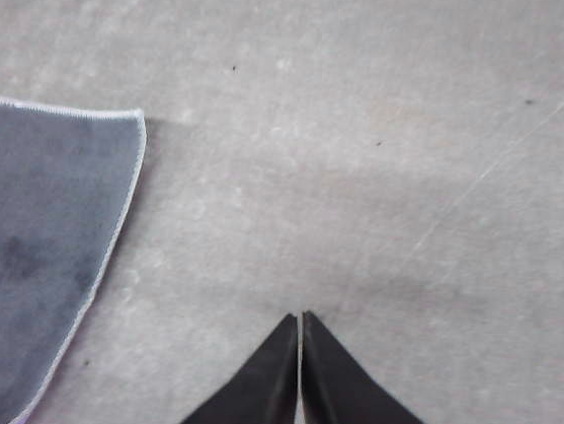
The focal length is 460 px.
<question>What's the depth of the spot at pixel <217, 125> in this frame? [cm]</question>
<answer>35.0 centimetres</answer>
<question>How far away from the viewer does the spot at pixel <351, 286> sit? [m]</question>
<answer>0.287 metres</answer>
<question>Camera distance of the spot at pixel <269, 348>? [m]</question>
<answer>0.102 metres</answer>
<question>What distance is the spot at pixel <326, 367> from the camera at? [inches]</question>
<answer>3.6 inches</answer>
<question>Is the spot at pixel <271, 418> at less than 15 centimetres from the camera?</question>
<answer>Yes</answer>
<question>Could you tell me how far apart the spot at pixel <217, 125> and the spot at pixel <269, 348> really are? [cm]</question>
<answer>27.1 centimetres</answer>
